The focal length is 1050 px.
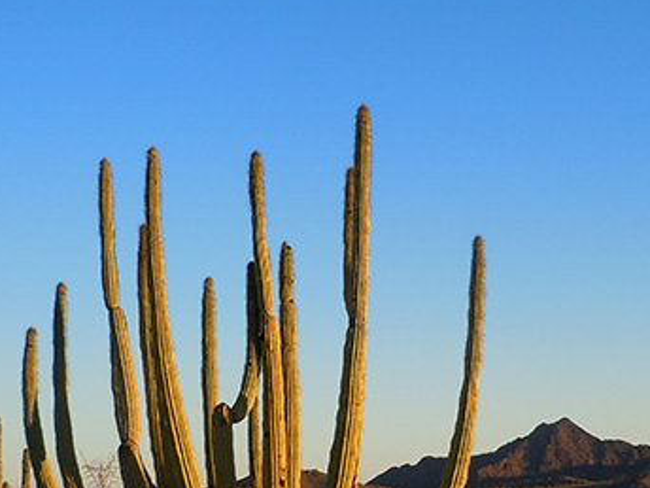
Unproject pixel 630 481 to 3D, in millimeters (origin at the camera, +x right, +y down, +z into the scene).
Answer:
(20052, 15579, 67139)

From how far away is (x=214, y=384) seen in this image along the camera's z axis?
869cm

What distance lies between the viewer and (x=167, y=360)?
8317 millimetres

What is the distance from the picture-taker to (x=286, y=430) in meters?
8.12

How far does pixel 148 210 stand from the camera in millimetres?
8668

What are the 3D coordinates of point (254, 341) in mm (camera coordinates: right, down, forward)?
(-554, 779, 8284)

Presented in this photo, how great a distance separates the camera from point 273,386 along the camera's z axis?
8011 mm

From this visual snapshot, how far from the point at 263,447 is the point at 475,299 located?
2222 millimetres

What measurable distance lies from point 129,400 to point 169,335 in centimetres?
62

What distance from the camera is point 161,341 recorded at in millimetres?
8360

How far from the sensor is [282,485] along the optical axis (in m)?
8.03

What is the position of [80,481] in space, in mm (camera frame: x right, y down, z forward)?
(-2189, 2133, 9338)

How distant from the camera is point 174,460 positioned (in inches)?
324

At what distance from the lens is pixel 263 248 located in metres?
8.15
